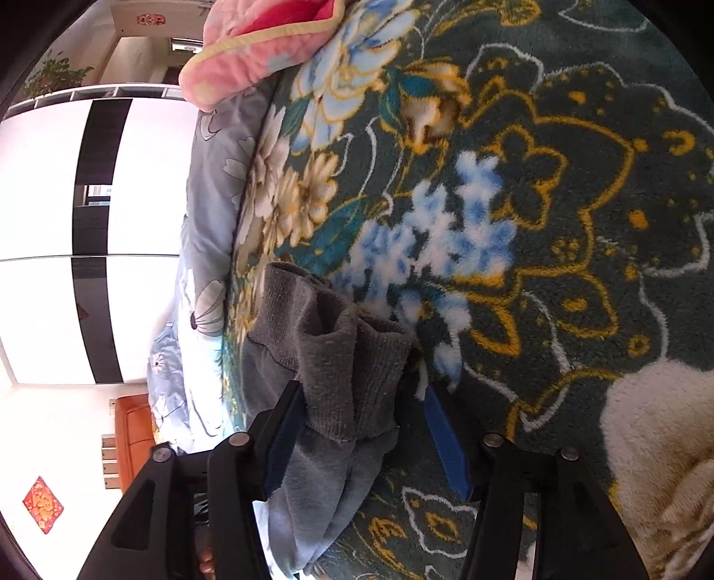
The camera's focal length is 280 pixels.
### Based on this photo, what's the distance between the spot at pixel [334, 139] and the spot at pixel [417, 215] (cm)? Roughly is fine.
Looks like 11 cm.

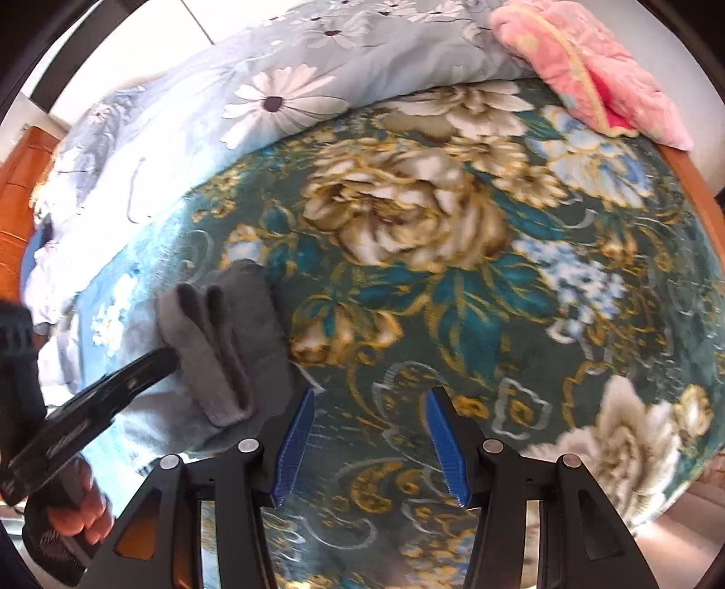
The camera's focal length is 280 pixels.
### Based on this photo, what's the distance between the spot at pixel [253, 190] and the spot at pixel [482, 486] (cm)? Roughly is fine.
Looks like 40 cm.

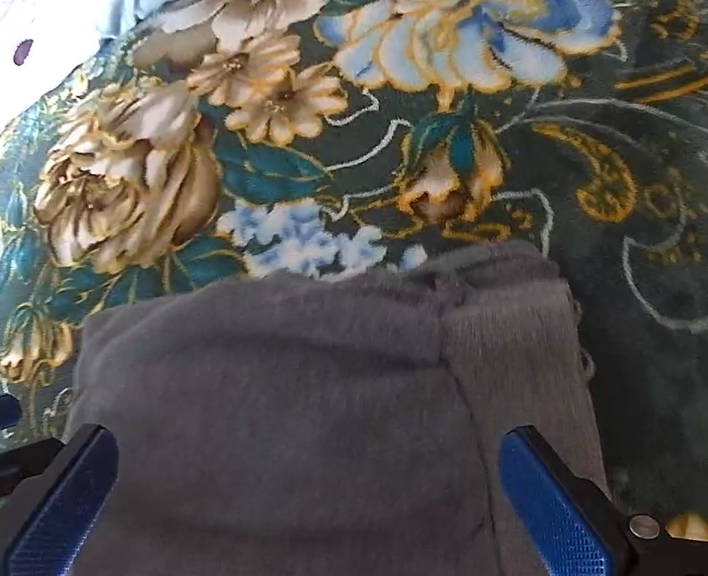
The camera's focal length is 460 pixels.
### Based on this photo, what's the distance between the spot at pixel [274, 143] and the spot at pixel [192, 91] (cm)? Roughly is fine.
Looks like 11 cm.

